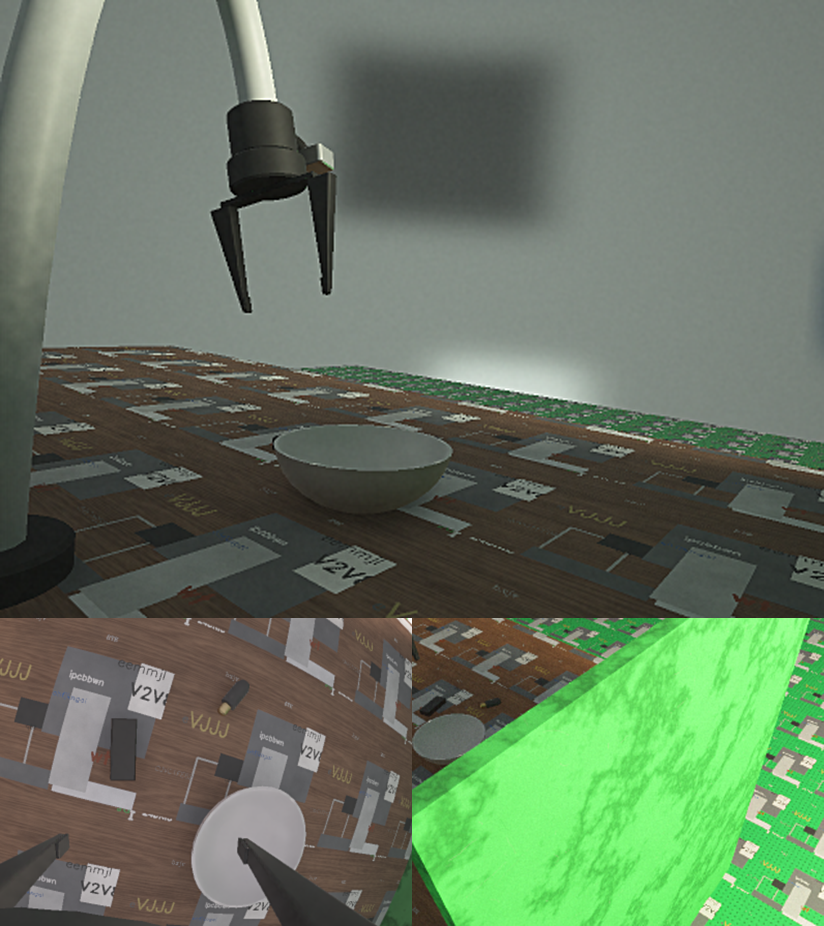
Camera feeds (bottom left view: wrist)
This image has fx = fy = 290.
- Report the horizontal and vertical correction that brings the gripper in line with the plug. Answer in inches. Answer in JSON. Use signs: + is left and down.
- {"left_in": -3.2, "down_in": -4.2}
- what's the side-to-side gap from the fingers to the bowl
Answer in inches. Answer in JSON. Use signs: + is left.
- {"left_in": -4.7}
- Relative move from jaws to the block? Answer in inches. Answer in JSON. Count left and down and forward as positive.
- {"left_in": 1.5, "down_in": -1.9, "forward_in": 5.5}
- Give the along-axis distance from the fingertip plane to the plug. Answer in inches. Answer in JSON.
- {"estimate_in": 6.6}
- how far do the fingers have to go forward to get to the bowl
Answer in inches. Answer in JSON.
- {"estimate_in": 7.6}
